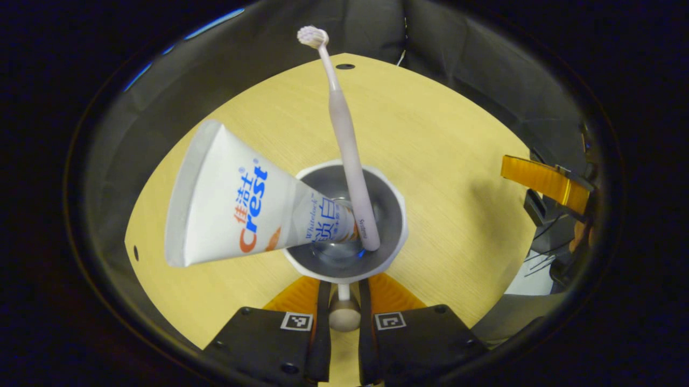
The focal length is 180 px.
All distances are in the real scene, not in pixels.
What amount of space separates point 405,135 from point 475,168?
0.162 meters

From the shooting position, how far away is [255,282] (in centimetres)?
20.8

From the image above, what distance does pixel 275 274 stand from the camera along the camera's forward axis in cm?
21.3

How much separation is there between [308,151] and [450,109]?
386 millimetres

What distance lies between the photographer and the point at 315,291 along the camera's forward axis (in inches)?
3.73

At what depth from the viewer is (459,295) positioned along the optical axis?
0.586 feet

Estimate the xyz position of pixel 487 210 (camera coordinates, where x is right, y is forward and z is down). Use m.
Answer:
(0.265, 0.230, 0.032)

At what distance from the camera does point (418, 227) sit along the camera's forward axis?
230 mm

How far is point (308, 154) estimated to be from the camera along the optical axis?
286 mm

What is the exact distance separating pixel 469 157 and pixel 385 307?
0.342m

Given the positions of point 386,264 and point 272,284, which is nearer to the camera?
point 386,264

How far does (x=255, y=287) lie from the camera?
204mm

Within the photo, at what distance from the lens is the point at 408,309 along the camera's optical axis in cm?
7.1

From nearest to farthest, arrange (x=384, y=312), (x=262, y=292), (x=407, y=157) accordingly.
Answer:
(x=384, y=312) → (x=262, y=292) → (x=407, y=157)

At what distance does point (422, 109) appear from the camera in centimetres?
32.8

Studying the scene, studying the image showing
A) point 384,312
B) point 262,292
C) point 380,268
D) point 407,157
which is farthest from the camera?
point 407,157

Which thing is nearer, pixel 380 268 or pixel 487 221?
pixel 380 268

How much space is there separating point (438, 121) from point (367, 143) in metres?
0.198

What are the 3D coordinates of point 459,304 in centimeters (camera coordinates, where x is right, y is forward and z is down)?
(19.1, 17.2, 20.5)

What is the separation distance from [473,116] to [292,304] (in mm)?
564

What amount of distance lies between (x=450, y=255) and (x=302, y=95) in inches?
18.57

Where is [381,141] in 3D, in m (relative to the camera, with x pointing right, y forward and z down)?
(0.067, 0.290, -0.110)
